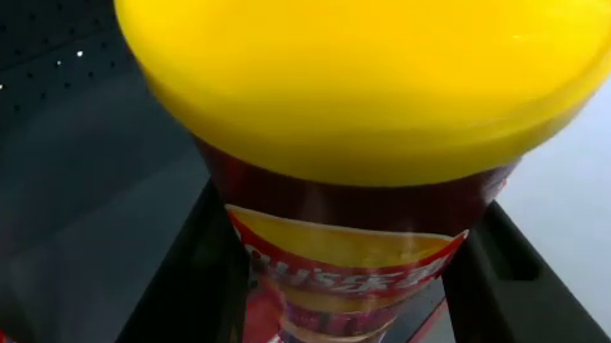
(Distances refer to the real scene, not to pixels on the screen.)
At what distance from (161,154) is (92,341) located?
16.5 cm

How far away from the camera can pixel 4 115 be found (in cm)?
39.0

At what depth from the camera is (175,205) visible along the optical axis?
335 mm

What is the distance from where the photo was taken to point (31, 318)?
274 millimetres

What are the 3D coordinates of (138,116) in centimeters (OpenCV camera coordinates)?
(-16.5, -5.4, 40.8)

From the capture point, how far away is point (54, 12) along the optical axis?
1.252ft

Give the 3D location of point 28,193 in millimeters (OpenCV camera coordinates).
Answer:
(-232, 18, 345)

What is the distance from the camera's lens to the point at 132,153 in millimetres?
374

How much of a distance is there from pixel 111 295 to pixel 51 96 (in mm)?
237

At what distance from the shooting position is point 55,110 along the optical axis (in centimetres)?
41.6

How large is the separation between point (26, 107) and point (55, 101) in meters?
0.03

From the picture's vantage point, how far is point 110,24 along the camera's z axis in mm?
423

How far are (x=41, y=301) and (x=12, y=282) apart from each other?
3.0 cm

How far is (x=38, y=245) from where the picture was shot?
311 millimetres

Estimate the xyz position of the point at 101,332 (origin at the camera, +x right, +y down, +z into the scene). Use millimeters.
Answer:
(-133, 105, 269)

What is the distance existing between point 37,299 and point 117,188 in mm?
101

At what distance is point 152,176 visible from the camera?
356 millimetres

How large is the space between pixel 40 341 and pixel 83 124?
0.696 feet
